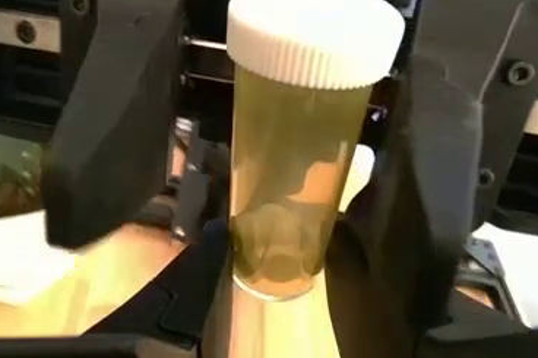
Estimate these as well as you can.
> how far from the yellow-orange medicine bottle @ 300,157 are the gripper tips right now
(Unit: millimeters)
34
